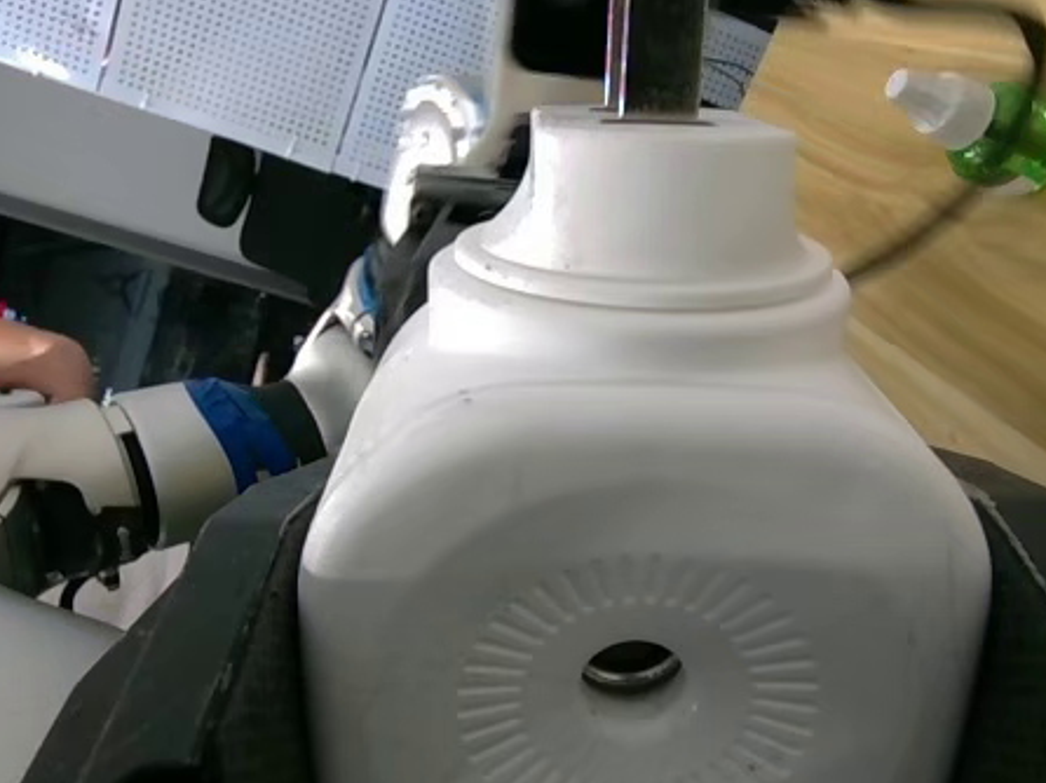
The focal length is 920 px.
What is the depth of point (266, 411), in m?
0.373
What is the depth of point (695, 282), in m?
0.071
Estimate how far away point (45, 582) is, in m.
0.320
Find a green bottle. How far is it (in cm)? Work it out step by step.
Location: (967, 113)
Endpoints: (955, 171), (995, 83)
Size in pixels = √((995 − 955)² + (171 − 83)²) = 97 px
Real size ≈ 3.8 cm
Distance = focal length × real size ÷ size in pixels = 920 × 3.8 ÷ 97 = 36.0 cm
